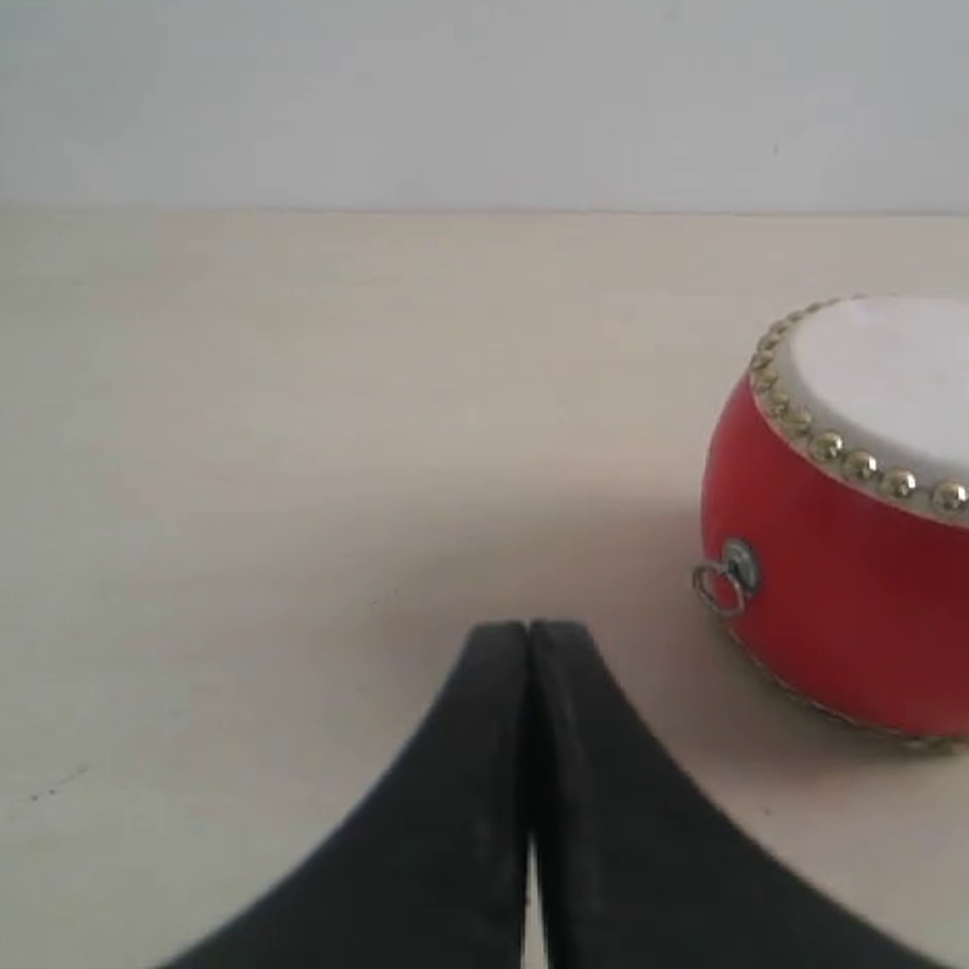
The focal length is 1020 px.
(1) Determine the left-right offset of the drum from the fingertips. Report lengths in inches.
Solution: 4.4 inches to the right
(2) How far off is the drum from whoever took this picture in inches?
Solution: 11.1 inches
